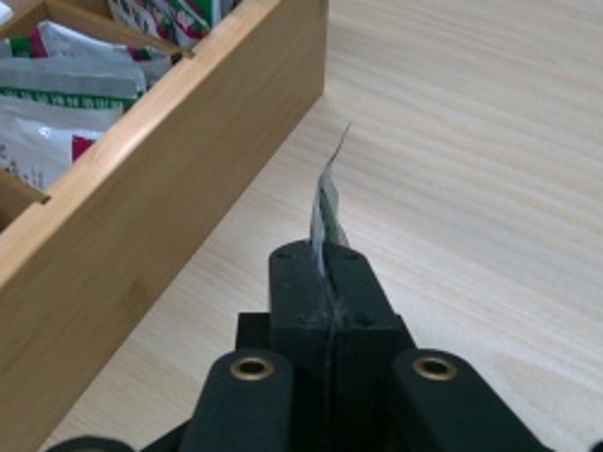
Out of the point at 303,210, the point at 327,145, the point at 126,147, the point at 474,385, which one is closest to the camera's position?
the point at 474,385

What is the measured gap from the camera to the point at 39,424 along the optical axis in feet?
0.55

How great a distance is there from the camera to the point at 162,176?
0.17m

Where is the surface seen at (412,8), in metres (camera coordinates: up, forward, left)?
(0.126, 0.314, -0.064)

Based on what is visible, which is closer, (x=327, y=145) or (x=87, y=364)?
(x=87, y=364)

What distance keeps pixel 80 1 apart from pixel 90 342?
13.6 cm

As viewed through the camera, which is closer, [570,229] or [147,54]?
[147,54]

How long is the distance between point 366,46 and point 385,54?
0.01 meters

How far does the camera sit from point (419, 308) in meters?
0.20

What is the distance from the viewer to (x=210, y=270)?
21.3cm

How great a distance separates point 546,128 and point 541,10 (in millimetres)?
95

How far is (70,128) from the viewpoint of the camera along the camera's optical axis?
0.16 m

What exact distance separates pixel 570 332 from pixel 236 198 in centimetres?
14.4

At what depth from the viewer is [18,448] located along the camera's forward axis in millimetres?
161

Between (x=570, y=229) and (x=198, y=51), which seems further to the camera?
(x=570, y=229)

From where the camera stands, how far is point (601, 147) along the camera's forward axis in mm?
252

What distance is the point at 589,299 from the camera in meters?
0.21

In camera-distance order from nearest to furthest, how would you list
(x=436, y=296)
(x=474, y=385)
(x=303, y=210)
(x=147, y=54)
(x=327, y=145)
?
1. (x=474, y=385)
2. (x=147, y=54)
3. (x=436, y=296)
4. (x=303, y=210)
5. (x=327, y=145)

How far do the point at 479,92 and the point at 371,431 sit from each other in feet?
0.76

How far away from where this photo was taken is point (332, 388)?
79 millimetres

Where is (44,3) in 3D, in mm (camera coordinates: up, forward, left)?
(84, 194, 97)

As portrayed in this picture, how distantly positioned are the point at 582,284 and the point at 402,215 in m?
0.07

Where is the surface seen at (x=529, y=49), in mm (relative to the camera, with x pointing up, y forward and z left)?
(95, 293, -122)
